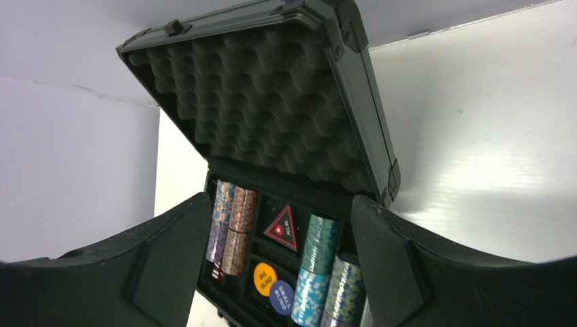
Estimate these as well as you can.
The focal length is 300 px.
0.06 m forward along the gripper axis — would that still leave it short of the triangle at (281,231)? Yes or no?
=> yes
